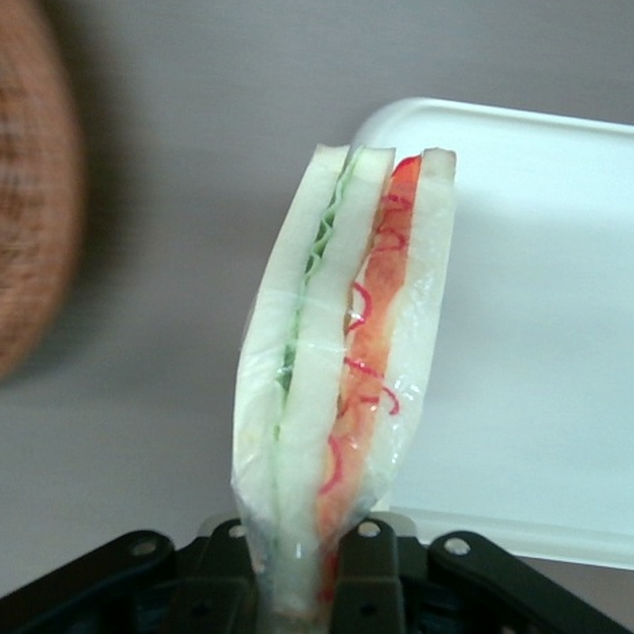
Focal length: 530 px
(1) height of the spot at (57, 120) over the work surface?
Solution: 2.4 in.
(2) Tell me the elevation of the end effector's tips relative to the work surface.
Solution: 5.8 in.
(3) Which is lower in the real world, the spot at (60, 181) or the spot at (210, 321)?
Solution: The spot at (210, 321).
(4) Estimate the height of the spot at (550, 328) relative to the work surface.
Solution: 0.0 in.
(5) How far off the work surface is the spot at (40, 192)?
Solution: 2.2 in.
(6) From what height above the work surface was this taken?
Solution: 11.0 in.
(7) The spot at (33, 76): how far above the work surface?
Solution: 2.3 in.
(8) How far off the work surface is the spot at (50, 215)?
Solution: 2.3 in.
